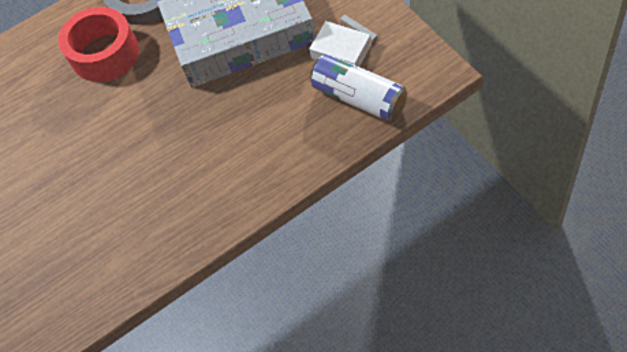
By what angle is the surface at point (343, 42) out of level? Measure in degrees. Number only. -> 0
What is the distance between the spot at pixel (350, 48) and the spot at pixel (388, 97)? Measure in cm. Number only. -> 12.7
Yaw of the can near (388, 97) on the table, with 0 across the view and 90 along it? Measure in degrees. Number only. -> 32
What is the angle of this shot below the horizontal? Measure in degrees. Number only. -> 59
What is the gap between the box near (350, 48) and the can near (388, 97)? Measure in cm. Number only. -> 0.7
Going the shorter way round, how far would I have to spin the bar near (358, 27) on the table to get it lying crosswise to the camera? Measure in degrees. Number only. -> 43
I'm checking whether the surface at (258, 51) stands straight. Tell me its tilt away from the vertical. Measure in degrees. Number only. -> 0
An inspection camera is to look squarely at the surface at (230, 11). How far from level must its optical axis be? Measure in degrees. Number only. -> 90
